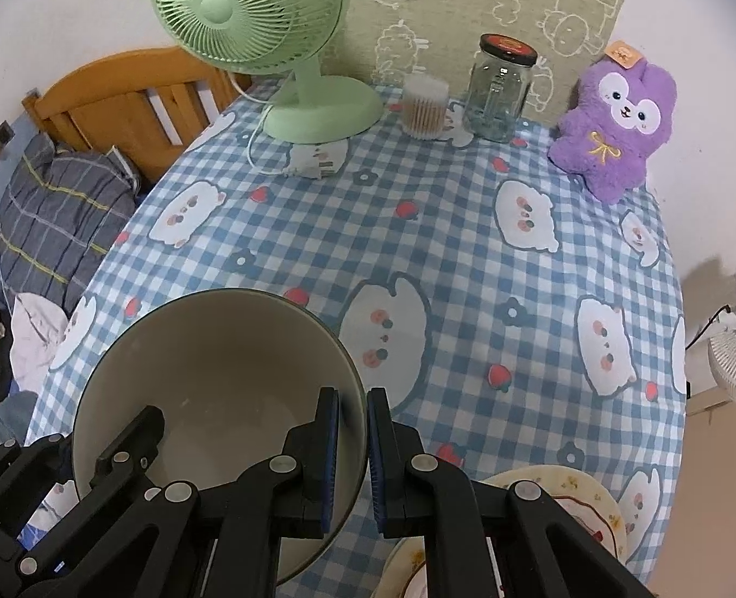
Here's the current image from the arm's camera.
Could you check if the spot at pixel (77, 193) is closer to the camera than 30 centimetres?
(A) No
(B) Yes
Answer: (A) No
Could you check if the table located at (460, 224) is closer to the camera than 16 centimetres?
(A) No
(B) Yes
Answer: (A) No
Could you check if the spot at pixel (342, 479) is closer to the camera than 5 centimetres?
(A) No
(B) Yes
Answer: (A) No
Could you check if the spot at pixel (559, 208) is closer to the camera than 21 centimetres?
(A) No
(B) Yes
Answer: (A) No
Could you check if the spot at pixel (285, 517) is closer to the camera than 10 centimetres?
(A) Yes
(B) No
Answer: (A) Yes
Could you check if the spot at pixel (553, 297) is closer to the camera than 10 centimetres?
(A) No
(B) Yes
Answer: (A) No
